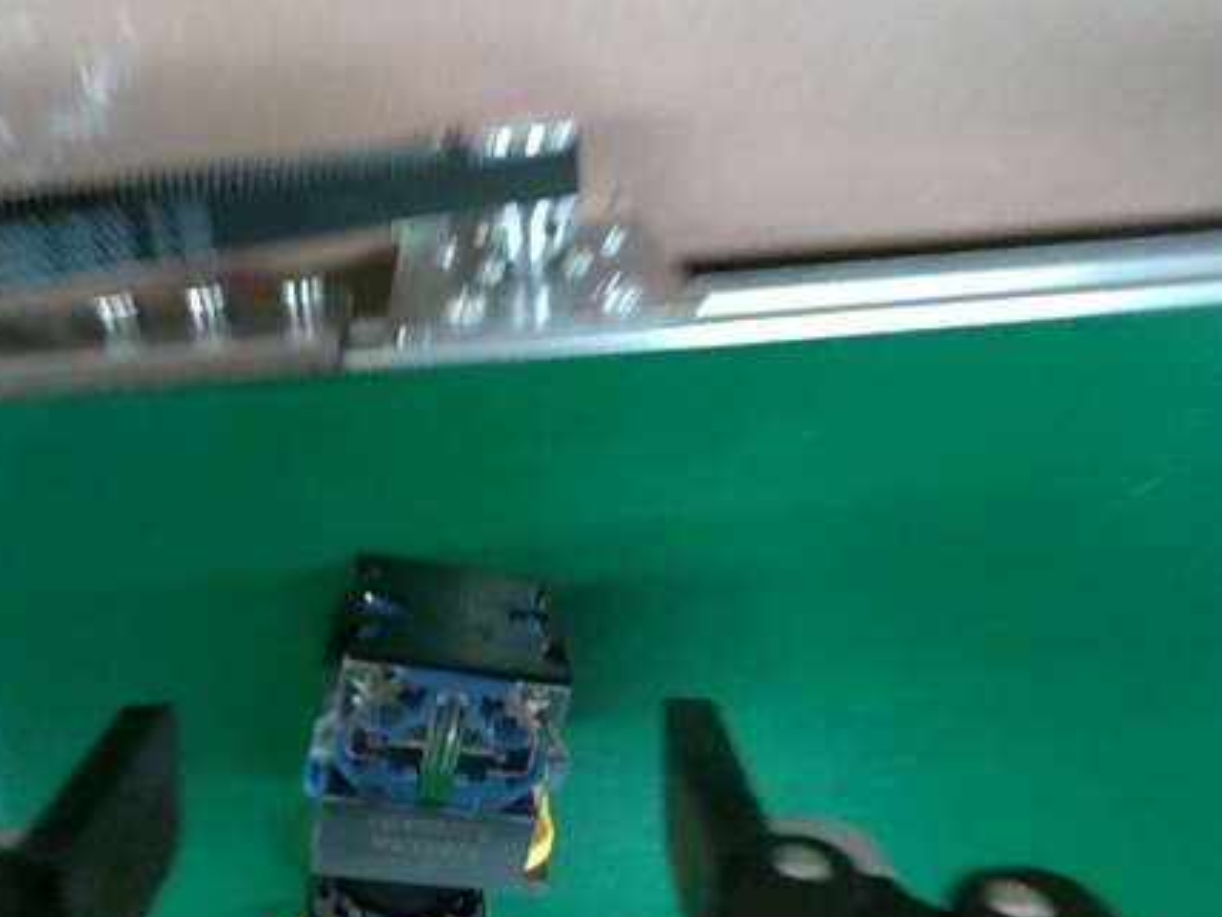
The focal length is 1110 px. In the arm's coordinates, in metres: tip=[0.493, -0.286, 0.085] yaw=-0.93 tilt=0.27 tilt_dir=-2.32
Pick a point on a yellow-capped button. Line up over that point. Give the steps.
Yellow-capped button: pixel (438, 738)
Where the gripper would land: (422, 748)
Error right in the image: about 0.002 m
Error up in the image: about 0.002 m
Image right, in the arm's axes = (cos(yaw), sin(yaw)) = (cos(-0.93), sin(-0.93)) = (0.598, -0.802)
Image up, in the arm's axes = (-sin(yaw), cos(yaw)) = (0.802, 0.598)
Move = error right * image right + error up * image up = 0.002 * (0.598, -0.802) + 0.002 * (0.802, 0.598) = (0.003, 0.000) m
New position = tip + move = (0.493, -0.286) + (0.003, 0.000) = (0.496, -0.286) m
Length of the move = sqrt(0.003^2 + 0.000^2) = 0.003 m
Lined up already (within 0.02 m)? 0.003 < 0.02, so yes
